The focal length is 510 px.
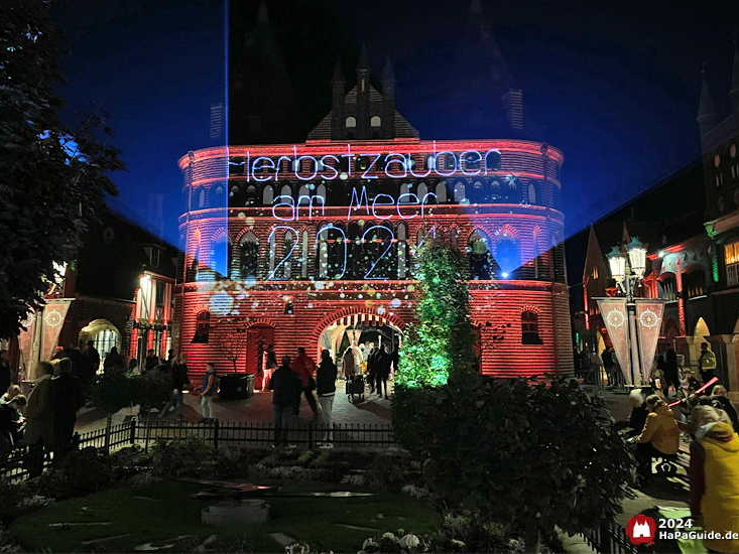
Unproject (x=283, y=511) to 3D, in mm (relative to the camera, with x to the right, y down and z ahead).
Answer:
(-1185, 3244, 7086)

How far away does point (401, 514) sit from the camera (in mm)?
6999

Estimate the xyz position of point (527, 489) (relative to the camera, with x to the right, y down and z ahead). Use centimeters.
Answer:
(138, 185, 446)

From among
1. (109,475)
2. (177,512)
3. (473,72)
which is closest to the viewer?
(177,512)

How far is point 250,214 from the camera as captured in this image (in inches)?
1121

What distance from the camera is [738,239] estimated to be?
23042 millimetres

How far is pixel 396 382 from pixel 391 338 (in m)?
17.0

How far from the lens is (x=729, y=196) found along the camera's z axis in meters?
23.9

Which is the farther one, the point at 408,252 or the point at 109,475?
the point at 408,252

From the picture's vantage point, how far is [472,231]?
92.3 ft

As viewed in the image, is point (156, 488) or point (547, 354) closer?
point (156, 488)

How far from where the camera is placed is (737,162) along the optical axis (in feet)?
77.1

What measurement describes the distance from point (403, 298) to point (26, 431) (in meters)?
20.4

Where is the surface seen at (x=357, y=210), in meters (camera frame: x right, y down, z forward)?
(-0.67, -3.72, 28.38)

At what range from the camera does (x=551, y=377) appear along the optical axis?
521 centimetres

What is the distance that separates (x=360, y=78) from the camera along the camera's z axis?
98.8ft

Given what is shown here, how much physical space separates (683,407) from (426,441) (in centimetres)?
1120

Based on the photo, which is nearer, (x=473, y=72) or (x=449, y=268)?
(x=449, y=268)

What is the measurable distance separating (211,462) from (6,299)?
16.5 ft

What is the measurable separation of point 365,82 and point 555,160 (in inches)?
477

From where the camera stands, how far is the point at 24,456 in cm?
839

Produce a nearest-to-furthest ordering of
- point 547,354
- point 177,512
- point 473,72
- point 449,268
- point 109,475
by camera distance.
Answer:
1. point 177,512
2. point 109,475
3. point 449,268
4. point 547,354
5. point 473,72

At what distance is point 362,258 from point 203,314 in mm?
9345
